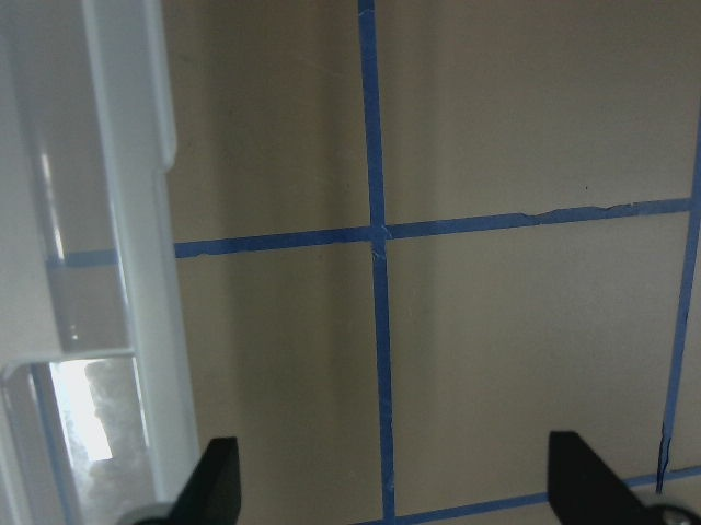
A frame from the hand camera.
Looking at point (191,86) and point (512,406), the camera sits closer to point (191,86).
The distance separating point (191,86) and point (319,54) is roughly 3 inches.
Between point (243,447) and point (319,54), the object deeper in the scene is point (243,447).
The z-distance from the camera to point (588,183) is 14 inches.
